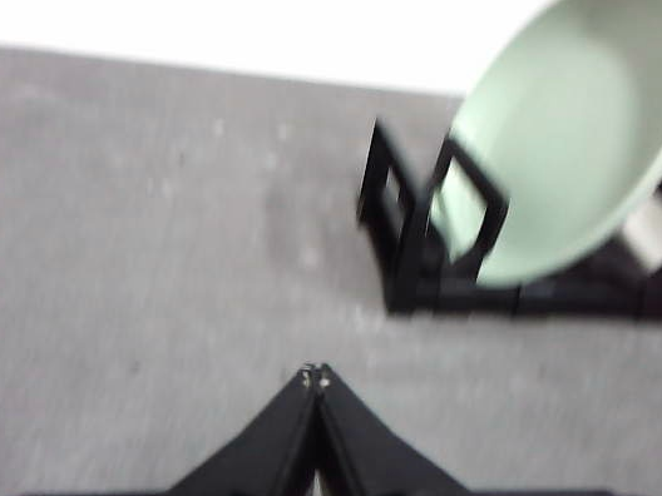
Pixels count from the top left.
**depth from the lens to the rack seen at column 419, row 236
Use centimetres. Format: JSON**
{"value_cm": 32.3}

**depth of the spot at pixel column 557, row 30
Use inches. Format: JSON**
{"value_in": 15.4}

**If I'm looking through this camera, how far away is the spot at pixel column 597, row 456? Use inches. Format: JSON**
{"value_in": 10.6}

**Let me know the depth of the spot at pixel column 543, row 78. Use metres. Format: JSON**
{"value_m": 0.400}

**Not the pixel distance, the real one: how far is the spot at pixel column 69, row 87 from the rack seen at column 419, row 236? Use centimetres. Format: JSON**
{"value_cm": 42.9}

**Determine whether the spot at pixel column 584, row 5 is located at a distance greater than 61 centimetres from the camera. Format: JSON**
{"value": false}

